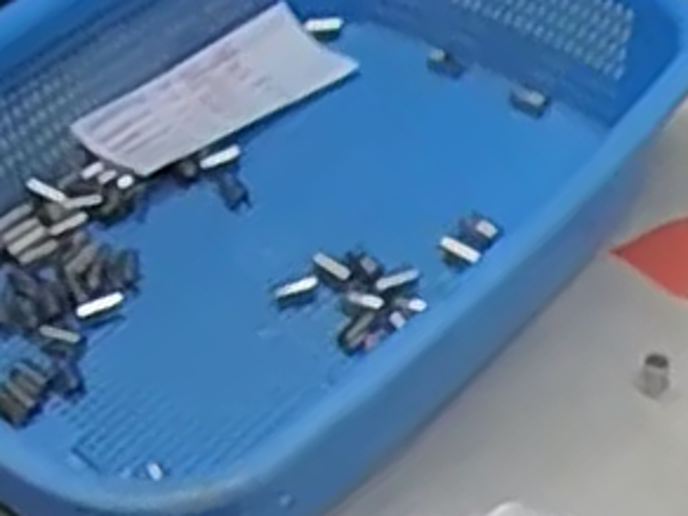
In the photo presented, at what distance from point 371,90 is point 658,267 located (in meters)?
0.14

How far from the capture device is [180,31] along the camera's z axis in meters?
0.60

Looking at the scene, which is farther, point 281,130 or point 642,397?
point 281,130

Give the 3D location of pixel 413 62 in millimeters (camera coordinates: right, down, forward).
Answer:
(27, -77, 608)

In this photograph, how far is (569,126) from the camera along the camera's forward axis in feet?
1.87

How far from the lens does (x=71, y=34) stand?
0.56m

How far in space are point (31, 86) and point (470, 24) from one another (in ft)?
0.56

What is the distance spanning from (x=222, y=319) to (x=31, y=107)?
0.383 feet

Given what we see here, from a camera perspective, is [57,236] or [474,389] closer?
[474,389]

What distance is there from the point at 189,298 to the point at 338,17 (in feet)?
0.54

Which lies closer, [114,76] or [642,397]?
[642,397]

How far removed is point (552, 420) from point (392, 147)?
5.45 inches

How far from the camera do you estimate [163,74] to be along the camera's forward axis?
1.966ft

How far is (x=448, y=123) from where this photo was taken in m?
0.58

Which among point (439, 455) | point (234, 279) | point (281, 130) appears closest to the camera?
point (439, 455)

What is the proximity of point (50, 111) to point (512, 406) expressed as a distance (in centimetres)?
20.7

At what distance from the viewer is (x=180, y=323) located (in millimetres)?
513

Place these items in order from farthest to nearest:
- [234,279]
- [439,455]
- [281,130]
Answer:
[281,130] → [234,279] → [439,455]

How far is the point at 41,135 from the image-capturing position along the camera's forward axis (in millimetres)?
567

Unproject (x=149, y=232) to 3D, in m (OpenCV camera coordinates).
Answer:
(-0.069, -0.009, 0.547)

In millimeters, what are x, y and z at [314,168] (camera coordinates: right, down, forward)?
(-11, -33, 566)

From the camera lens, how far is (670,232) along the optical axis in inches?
21.28

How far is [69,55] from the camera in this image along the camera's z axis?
56.6cm
